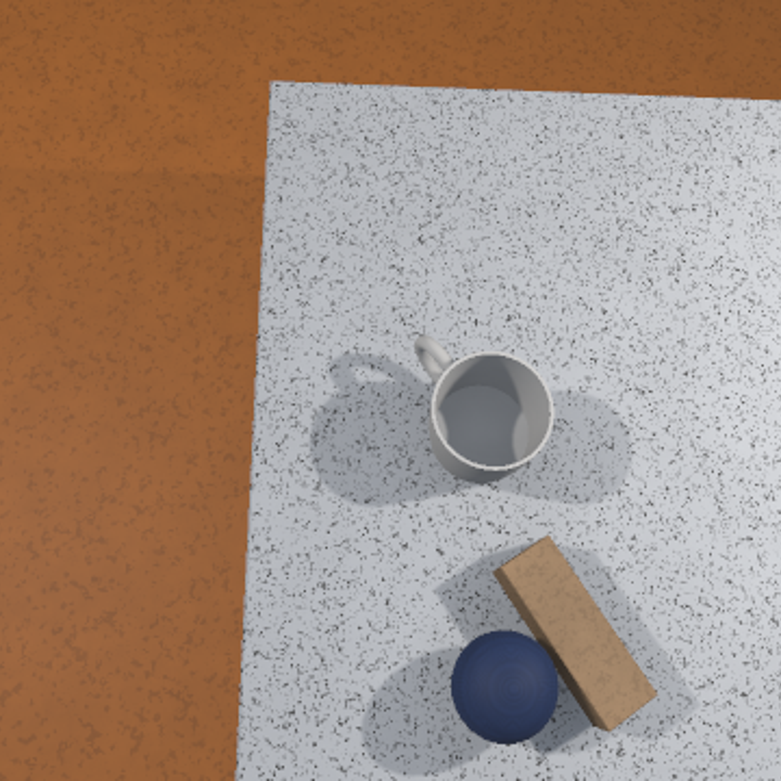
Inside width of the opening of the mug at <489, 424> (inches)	2.9
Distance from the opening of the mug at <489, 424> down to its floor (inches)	2.3
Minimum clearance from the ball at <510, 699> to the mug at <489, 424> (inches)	3.8
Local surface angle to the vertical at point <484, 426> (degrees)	90
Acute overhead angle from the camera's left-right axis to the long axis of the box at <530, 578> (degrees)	57
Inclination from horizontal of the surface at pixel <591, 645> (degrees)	0
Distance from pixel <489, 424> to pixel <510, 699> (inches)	7.5
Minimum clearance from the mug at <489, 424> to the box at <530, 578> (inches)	1.8
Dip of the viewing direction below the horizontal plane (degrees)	73
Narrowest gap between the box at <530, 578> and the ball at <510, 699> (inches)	0.2
